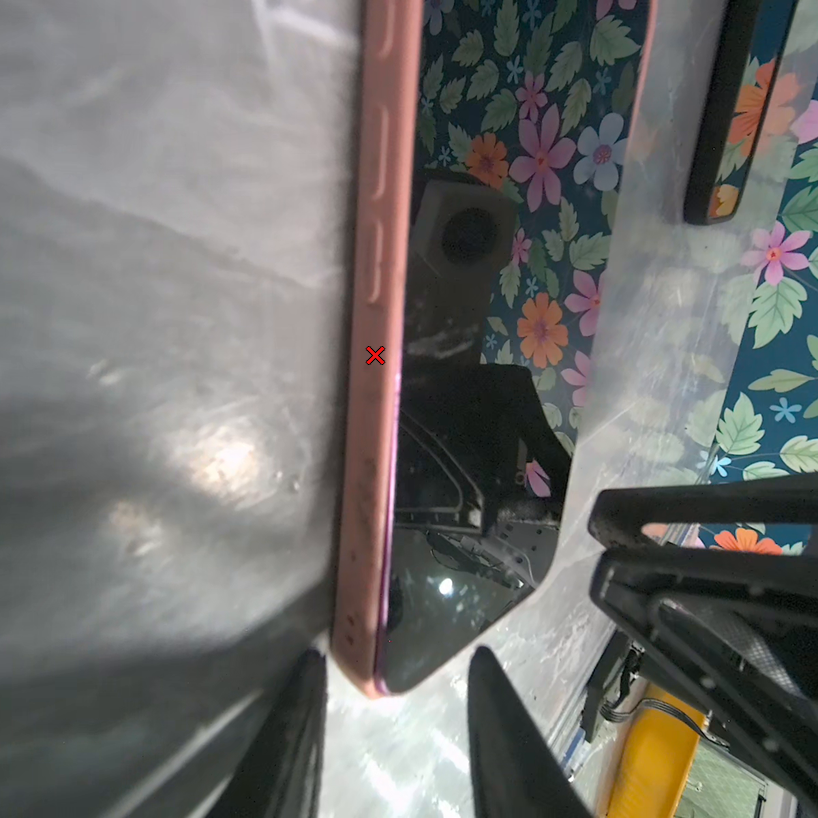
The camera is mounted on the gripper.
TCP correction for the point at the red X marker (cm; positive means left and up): [0.3, 6.2]
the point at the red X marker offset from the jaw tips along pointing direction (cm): 0.9
